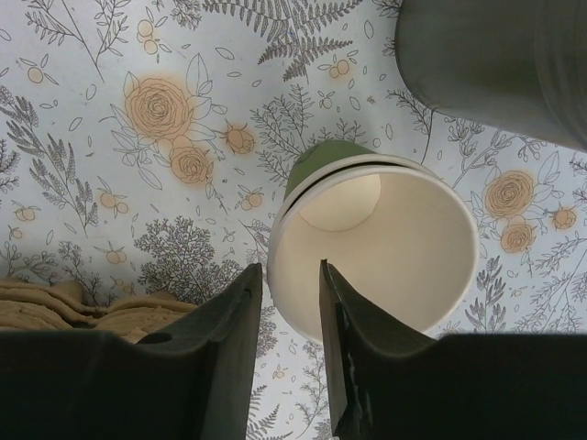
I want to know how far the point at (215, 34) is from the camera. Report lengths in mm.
222
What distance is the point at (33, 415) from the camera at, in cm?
3
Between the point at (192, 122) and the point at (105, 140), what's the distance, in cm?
6
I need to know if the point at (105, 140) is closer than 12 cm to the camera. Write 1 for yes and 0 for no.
0
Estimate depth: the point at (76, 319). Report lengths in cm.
24
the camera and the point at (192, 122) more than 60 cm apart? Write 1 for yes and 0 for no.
0
